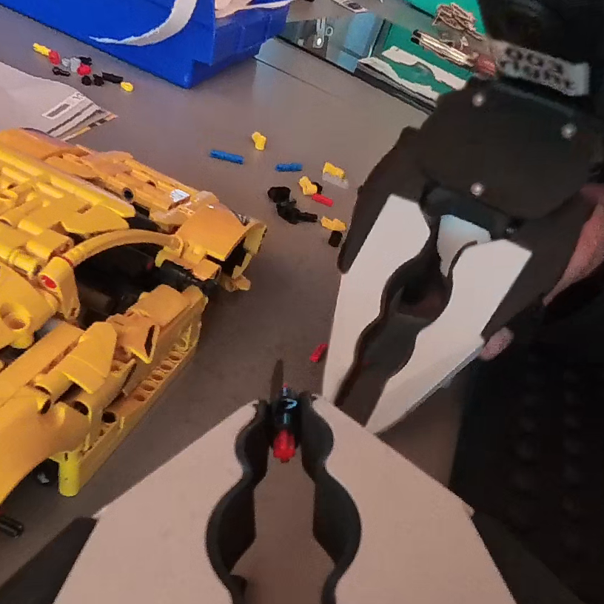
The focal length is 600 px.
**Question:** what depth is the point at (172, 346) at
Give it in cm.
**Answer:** 25.0 centimeters

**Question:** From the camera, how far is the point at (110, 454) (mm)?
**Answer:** 217 millimeters

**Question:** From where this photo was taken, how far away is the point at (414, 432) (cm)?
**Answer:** 28.5 centimeters

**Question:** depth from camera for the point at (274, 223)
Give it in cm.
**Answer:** 41.8 centimeters

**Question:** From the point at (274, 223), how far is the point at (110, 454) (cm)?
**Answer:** 23.3 centimeters

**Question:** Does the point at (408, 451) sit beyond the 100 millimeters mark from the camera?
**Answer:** Yep

